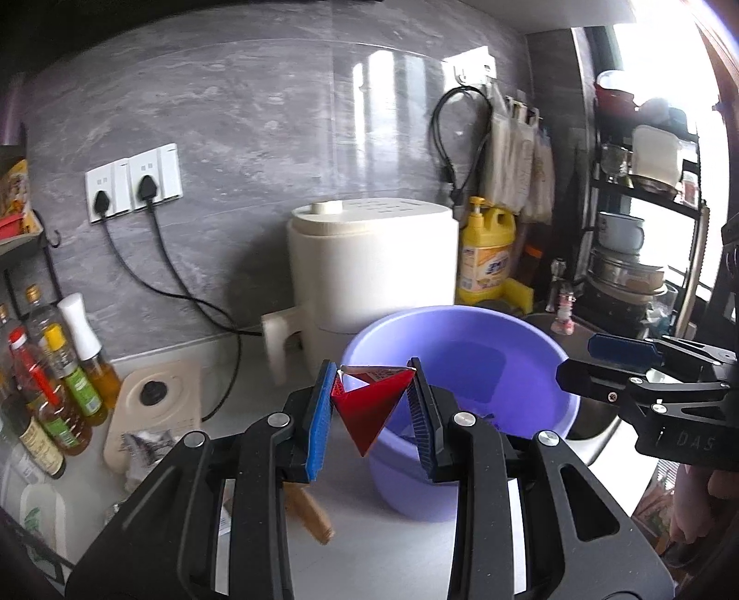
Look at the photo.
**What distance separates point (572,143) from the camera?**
51.2 cm

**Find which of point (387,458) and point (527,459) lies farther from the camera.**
Point (387,458)

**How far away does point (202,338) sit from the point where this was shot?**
44.6 cm

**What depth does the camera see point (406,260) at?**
29.4 cm

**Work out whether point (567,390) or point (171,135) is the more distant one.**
Point (171,135)

